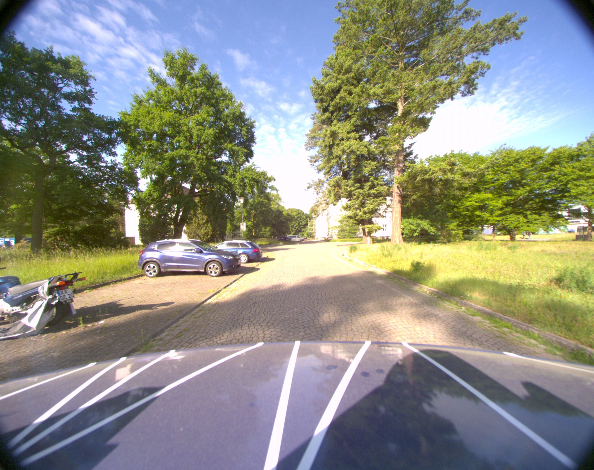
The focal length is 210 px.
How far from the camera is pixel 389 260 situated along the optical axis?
10.3 meters

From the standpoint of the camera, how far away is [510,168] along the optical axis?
21.4 m

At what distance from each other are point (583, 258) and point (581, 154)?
18.7m

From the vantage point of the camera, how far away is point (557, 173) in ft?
63.9

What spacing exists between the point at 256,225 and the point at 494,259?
2263 inches

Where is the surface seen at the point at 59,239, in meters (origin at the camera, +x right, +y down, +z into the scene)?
(-28.39, 0.22, 24.76)

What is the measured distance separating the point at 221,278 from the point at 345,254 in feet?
35.6

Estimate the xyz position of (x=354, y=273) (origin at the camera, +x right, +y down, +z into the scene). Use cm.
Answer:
(251, 160, 926)

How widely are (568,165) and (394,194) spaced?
15431 millimetres

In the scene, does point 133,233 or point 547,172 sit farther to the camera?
point 133,233

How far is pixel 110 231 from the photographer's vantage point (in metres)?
26.2

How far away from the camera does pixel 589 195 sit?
1752 cm

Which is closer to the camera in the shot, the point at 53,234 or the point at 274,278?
the point at 274,278

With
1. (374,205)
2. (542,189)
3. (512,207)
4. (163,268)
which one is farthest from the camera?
(512,207)

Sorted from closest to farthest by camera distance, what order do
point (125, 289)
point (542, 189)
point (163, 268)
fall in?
point (125, 289) → point (163, 268) → point (542, 189)

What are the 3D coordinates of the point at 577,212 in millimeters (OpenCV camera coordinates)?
(28713, -2535, 21449)

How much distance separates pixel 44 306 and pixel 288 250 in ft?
71.5

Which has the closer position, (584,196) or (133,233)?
(584,196)

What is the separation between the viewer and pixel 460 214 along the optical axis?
29069 mm

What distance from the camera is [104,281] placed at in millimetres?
7752

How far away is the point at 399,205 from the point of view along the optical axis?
19.9m

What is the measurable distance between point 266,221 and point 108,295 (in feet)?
186

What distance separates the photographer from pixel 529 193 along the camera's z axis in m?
21.2
